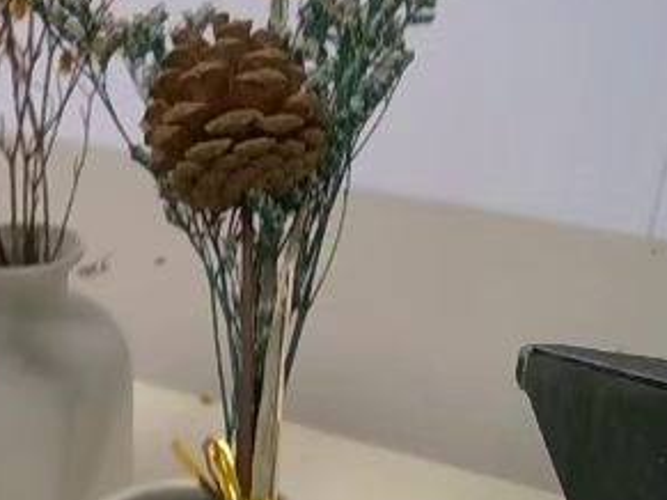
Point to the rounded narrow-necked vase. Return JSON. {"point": [24, 395]}
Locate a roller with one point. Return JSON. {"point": null}
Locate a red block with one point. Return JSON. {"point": null}
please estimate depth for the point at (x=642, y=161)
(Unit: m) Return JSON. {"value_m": 0.753}
